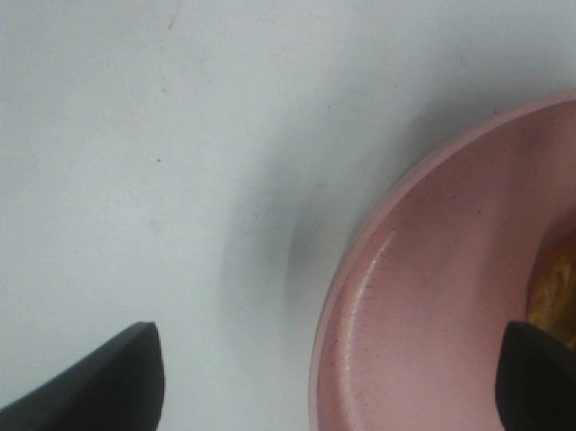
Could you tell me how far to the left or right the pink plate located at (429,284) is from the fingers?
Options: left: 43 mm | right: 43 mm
right: 43 mm
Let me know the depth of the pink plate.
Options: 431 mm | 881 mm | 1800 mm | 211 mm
211 mm
